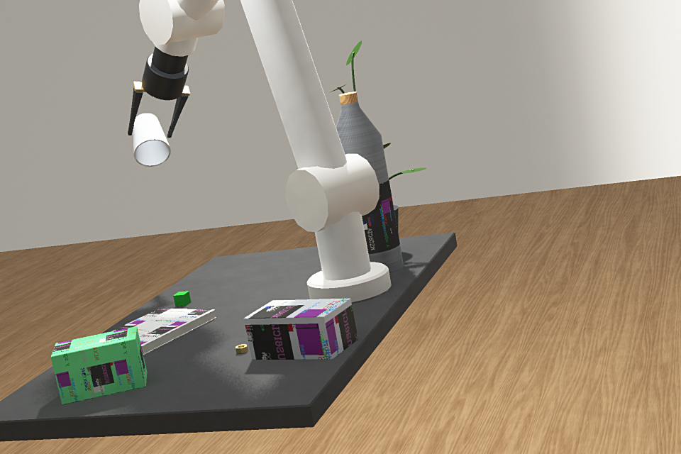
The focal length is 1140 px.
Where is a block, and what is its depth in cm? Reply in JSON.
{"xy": [181, 299], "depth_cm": 198.7}
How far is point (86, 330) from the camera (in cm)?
507.7
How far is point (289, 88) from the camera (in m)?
1.799
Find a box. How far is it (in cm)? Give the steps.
Location: (301, 329)
Endpoints: (246, 331), (356, 328)
Apparent size = √((356 − 246)² + (331 − 328)²) = 110 px
Real size ≈ 15.4 cm
Depth = focal length × real size / apparent size = 1140 × 15.4 / 110 = 159.6 cm
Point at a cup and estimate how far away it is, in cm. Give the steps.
Location: (150, 141)
Endpoints: (152, 114), (152, 166)
Apparent size = 166 − 114 = 52 px
Real size ≈ 10.0 cm
Depth = focal length × real size / apparent size = 1140 × 10.0 / 52 = 219.2 cm
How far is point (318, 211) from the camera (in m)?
1.790
